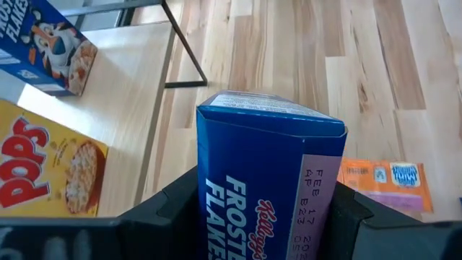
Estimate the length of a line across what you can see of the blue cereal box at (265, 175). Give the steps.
Physical size ~ 3.9 cm
Endpoints: (198, 175), (336, 175)
Apparent size = 336 - 198 = 138 px
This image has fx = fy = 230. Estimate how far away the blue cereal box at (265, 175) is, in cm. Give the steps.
Distance from the camera = focal length * physical size / apparent size = 230 * 3.9 / 138 = 6.5 cm
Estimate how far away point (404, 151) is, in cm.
32.0
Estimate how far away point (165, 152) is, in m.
0.396
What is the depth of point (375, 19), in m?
0.404
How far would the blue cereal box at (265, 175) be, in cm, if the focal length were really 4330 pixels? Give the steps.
Distance from the camera = focal length * physical size / apparent size = 4330 * 3.9 / 138 = 122.4 cm
